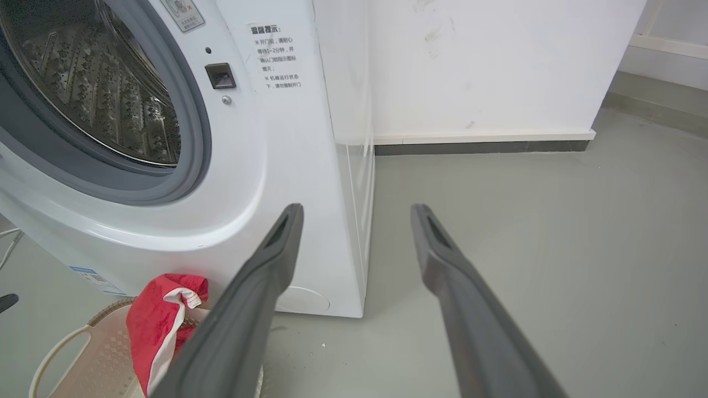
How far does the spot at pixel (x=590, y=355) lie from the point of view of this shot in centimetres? 45.3
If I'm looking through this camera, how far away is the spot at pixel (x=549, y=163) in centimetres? 84.3
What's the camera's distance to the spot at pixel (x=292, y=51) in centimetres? 21.0
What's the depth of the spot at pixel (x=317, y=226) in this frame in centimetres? 34.8
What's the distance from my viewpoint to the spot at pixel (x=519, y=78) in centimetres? 74.3
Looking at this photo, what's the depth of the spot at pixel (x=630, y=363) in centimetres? 43.4
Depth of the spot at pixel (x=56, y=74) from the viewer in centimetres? 47.8
